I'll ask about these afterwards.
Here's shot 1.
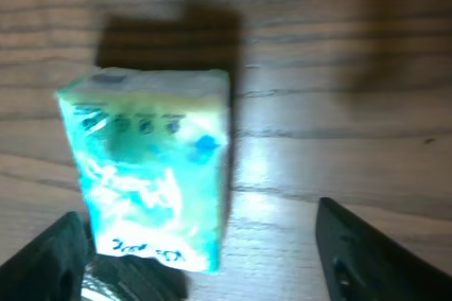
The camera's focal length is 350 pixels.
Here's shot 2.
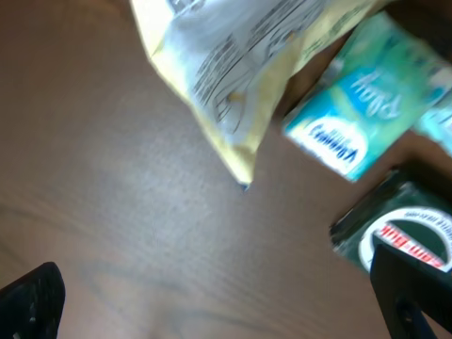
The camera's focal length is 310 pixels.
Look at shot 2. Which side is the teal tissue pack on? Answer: right
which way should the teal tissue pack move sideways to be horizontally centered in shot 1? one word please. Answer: right
